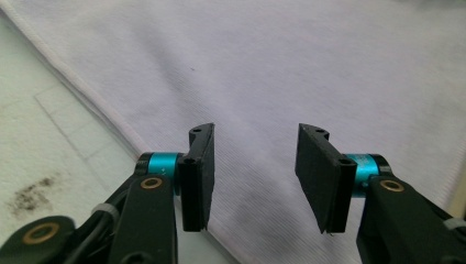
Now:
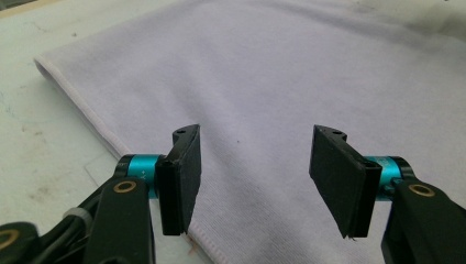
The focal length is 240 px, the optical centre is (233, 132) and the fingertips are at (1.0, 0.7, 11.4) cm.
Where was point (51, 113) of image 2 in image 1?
[1, 48]
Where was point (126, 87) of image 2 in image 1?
[85, 25]
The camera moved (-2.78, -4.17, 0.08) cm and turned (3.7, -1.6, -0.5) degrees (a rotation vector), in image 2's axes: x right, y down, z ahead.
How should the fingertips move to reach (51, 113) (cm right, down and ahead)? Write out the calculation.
In image 1: (1, 48)
Lens distortion: small
Corrected for the turn = (1, 48) rotated by (-3.7, 1.6, 0.5) degrees = (19, 65)
Shift in y = 65 − 113 = -48 px
Pixels from centre = 65 − 132 = -67 px
Depth = (focal length × move down − pixels from centre × move ahead) ÷ shift = (240 × (-4.17) − (-67) × 0.08) ÷ (-48) = (-1000.8 − (-5.36)) ÷ (-48) = -995.44 ÷ (-48) = 20.7 cm
Right of the camera ≈ -15.9 cm
Down from the camera ≈ -1.6 cm
From the fingertips = (right, down, depth) − fingertips = (-15.9, -1.6, 20.7) − (1.0, 0.7, 11.4) = (-16.9, -2.3, 9.3) cm
Is that point where the fingertips would close? no
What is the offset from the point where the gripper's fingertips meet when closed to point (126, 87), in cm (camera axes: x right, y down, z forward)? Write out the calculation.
In image 1: (85, 25)
Lens distortion: small
Corrected for the turn = (85, 25) rotated by (-3.7, 1.6, 0.5) degrees = (99, 43)
Shift in y = 43 − 87 = -44 px
Pixels from centre = 43 − 132 = -89 px
Depth = (focal length × move down − pixels from centre × move ahead) ÷ shift = (240 × (-4.17) − (-89) × 0.08) ÷ (-44) = (-1000.8 − (-7.12)) ÷ (-44) = -993.68 ÷ (-44) = 22.6 cm
Right of the camera = (x − centre x) × depth ÷ focal length = (126 − 233) × 22.6 ÷ 240 = -10.1 cm
Down from the camera = (y − centre y) × depth ÷ focal length = (87 − 132) × 22.6 ÷ 240 = -4.2 cm
From the fingertips = (right, down, depth) − fingertips = (-10.1, -4.2, 22.6) − (1.0, 0.7, 11.4) = (-11.1, -4.9, 11.2) cm
Is that point where the fingertips would close? no
